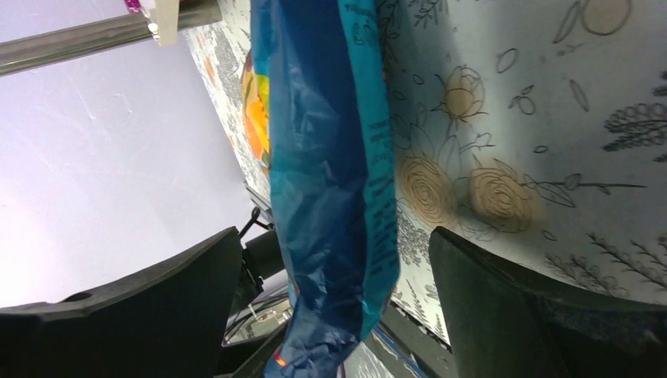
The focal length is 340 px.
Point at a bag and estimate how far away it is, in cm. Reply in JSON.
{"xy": [315, 49], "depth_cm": 10.1}
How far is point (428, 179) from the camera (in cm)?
15.3
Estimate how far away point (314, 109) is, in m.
0.103
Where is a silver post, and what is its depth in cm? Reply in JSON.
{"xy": [40, 50], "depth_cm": 28.1}
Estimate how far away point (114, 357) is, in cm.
6.5
